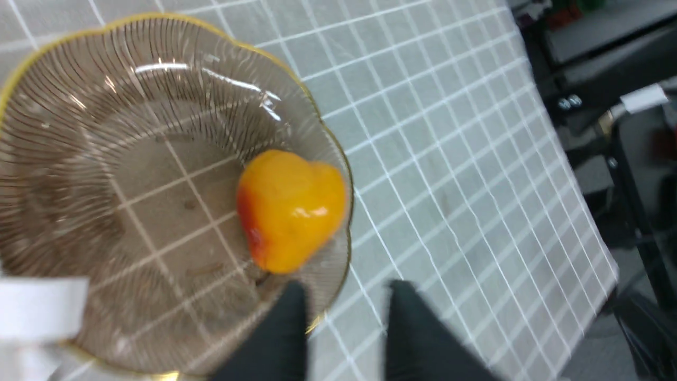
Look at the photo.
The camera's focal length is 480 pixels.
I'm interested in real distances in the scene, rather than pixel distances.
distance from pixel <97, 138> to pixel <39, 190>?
About 5.0 cm
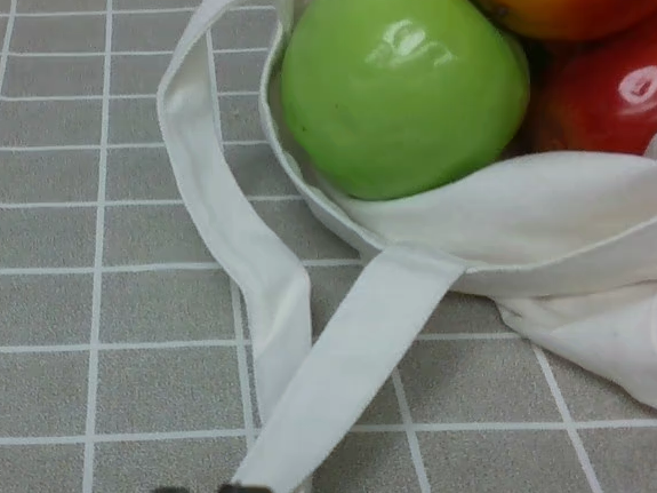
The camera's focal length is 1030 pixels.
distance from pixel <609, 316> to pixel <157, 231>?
About 15.6 cm
